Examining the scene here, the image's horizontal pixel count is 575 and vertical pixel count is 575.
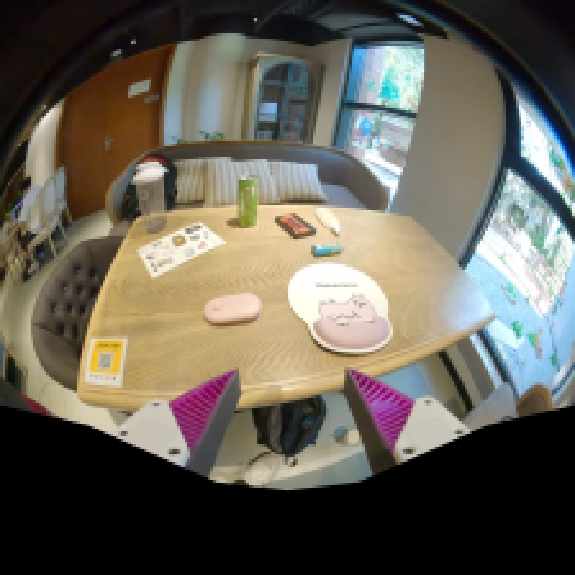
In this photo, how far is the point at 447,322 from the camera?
458 mm

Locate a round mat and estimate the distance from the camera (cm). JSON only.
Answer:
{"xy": [342, 304], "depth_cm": 45.7}

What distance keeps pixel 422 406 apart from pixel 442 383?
136.4cm

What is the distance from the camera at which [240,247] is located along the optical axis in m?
0.563

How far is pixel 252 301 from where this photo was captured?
41.5 cm

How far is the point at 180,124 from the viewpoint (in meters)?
2.097

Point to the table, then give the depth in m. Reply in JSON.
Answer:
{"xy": [257, 270], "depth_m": 0.507}

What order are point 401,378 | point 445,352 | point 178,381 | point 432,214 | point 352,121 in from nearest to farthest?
point 178,381
point 401,378
point 445,352
point 432,214
point 352,121

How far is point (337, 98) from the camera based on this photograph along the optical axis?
180.3cm

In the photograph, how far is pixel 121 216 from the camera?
3.562 feet

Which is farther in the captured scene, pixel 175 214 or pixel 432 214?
pixel 432 214

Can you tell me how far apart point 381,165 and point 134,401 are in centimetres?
233.5

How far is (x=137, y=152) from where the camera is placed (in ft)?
7.014

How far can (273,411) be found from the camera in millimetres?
748

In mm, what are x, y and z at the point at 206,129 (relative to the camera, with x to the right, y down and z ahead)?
(-1081, -2093, 2287)

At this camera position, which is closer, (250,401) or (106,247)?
(250,401)

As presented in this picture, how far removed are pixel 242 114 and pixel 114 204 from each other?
7.320ft

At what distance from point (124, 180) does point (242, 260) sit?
1.276m

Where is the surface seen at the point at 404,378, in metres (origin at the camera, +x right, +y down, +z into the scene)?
(0.639, 0.503, 1.039)
